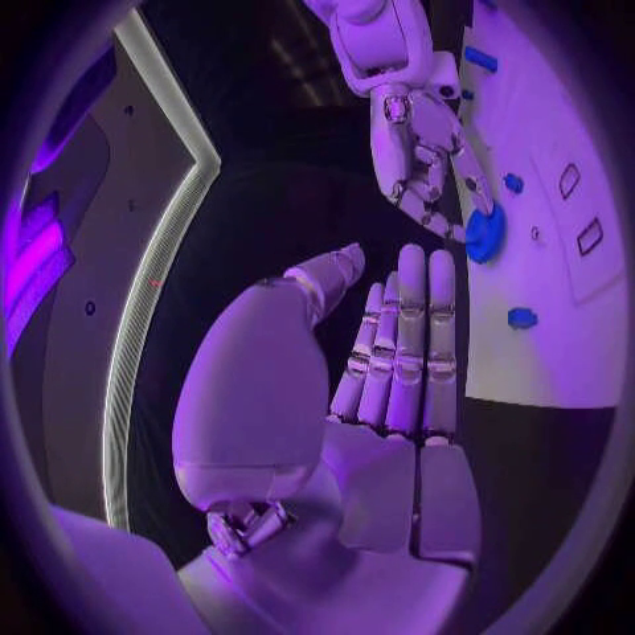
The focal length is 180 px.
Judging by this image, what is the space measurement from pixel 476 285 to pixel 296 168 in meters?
1.097

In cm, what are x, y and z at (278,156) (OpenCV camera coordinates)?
(-30.5, -91.0, 104.8)

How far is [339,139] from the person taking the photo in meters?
0.874

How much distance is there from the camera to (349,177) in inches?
31.56

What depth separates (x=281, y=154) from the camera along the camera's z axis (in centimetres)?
104.3

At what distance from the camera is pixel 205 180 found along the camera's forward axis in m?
1.416

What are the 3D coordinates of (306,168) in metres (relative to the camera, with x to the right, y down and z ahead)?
(-0.091, -0.710, 0.922)

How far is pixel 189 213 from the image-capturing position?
1.449 metres

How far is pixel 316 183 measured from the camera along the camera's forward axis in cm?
86.8

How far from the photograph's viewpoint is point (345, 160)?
83.3 cm

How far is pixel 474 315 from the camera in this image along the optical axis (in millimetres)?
192

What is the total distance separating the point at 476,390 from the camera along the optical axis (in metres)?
0.163

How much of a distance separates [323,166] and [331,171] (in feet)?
0.238

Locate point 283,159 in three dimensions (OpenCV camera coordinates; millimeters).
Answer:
(-257, -862, 1020)
